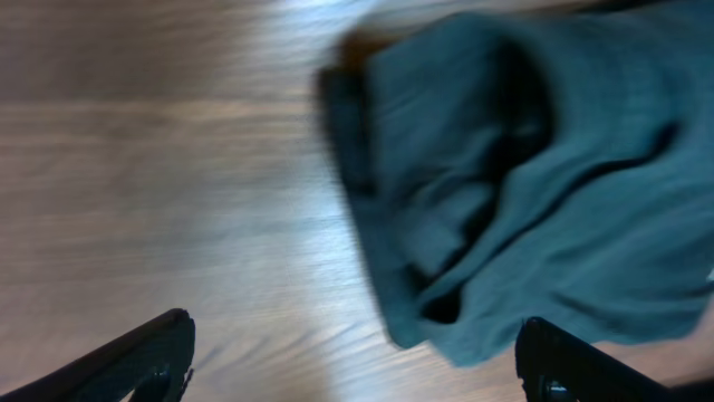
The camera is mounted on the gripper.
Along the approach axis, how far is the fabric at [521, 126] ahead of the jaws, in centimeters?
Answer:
9.8 centimeters along the approach axis.
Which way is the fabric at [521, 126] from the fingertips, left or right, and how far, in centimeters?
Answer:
Looks like 7.8 centimeters to the right.
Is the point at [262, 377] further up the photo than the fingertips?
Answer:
No.
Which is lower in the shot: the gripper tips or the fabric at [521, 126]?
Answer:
In the shot, the gripper tips appear lower than the fabric at [521, 126].
